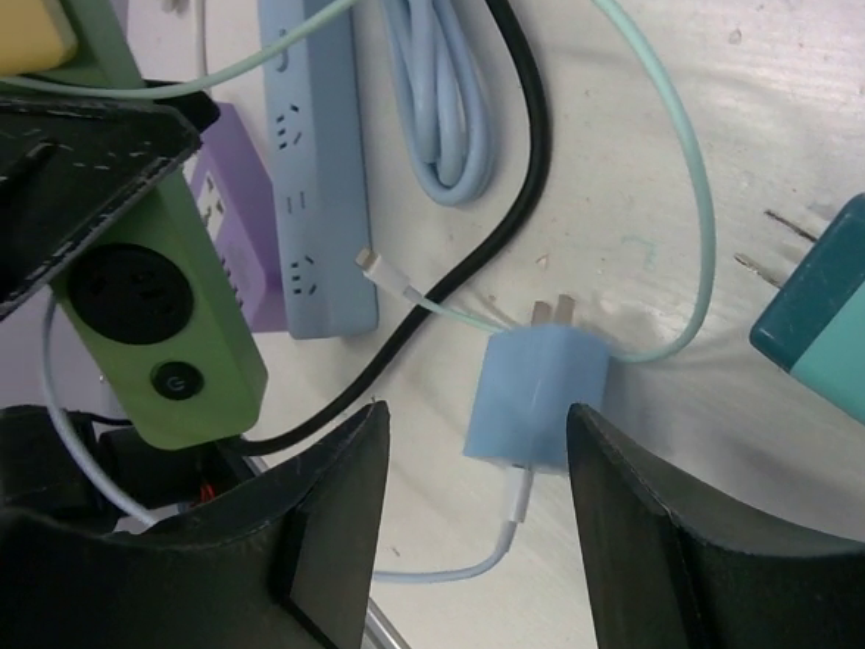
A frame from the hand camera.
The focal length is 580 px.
Which way do you tap the yellow plug near 37,37, right or left in this view, to close the gap between it and the socket near 318,172?
(a) right
(b) left
(a) right
If a radar at the camera scanned the scene, which of the socket near 318,172 or the yellow plug near 37,37 would give the longer echo delay?
(a) the socket
(b) the yellow plug
(a) the socket
If the gripper swept sideways toward the yellow plug near 37,37, which of its sides, right or left, would the gripper reach first, as seen from the camera?
(a) left
(b) right
(b) right
